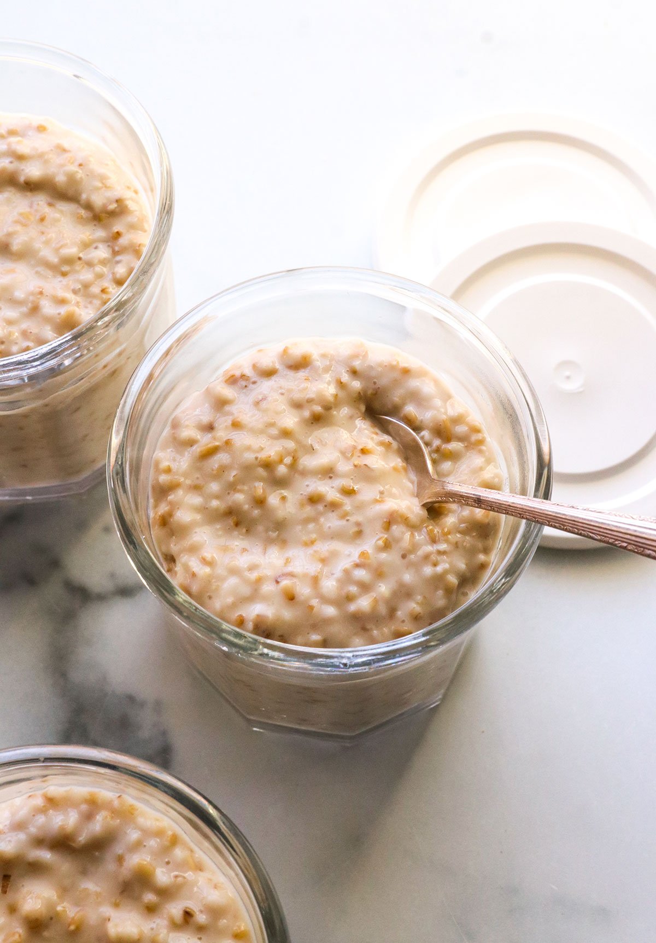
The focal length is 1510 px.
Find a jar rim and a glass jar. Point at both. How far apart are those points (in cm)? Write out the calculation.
Jar rim: pixel (300, 652), depth ≈ 28.3 cm
Glass jar: pixel (327, 314), depth ≈ 33.8 cm
Difference in the image plane ≈ 6.9 cm
Depth difference = 33.8 − 28.3 = 5.5 cm
Distance = √(difference in the image plane² + depth difference²) = √(6.9² + 5.5²) = 8.8 cm
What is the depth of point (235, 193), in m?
0.386
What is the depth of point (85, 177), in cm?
33.7
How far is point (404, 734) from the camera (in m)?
0.339
